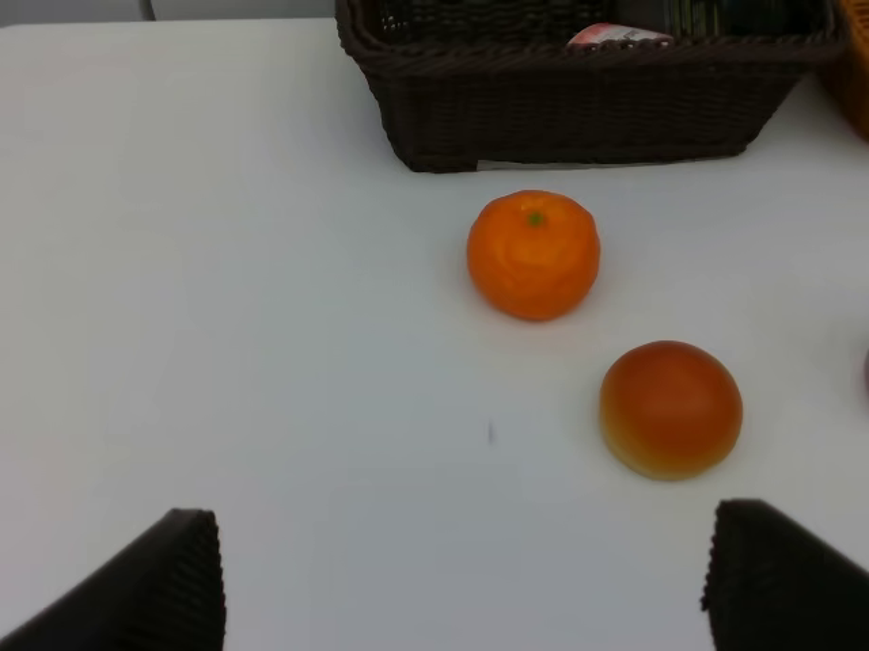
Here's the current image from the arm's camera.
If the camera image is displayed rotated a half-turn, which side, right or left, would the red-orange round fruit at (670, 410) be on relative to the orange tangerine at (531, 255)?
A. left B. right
A

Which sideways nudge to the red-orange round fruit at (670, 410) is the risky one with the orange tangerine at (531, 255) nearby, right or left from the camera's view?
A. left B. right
A

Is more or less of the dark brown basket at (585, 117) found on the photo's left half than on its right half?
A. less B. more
A

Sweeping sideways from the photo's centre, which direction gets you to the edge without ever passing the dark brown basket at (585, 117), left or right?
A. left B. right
A

